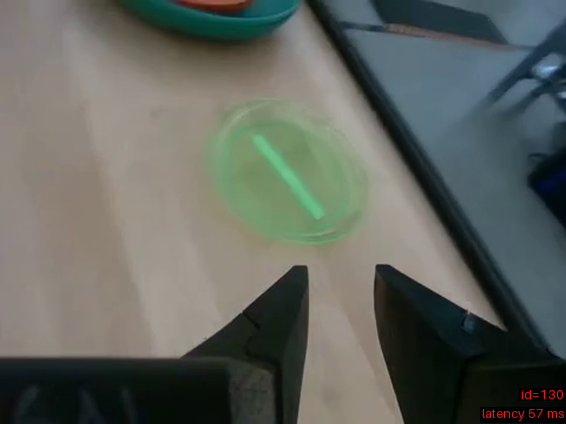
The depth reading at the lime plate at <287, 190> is 34.2 cm.
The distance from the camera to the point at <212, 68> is 38.8 cm.
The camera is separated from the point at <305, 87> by 42.7 cm.
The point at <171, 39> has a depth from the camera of 38.8 cm.
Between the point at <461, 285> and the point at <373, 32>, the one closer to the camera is the point at <461, 285>.
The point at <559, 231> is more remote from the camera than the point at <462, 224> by 161.0 cm.
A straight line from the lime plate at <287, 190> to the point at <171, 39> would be 19.8 cm long.
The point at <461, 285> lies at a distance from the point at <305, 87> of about 26.5 cm.
